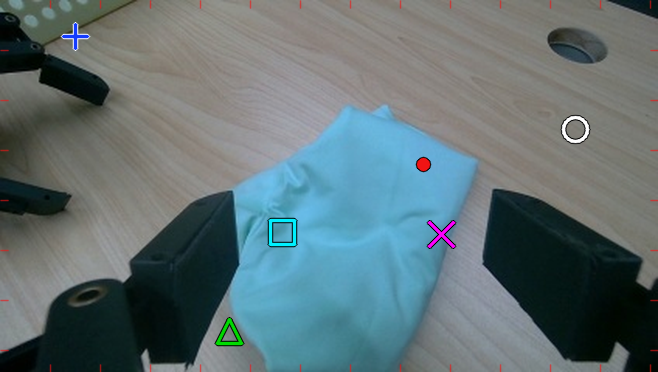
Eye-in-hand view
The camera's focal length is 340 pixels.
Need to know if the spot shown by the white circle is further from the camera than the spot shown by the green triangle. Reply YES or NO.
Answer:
YES
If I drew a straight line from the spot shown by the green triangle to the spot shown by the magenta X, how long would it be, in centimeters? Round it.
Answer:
about 13 centimeters
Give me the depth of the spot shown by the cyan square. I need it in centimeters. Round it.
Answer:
about 18 centimeters
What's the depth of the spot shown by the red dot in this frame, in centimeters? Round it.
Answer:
about 21 centimeters
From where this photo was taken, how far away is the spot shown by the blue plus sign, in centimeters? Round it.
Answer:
about 31 centimeters
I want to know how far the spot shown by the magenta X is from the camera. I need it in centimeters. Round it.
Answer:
about 19 centimeters
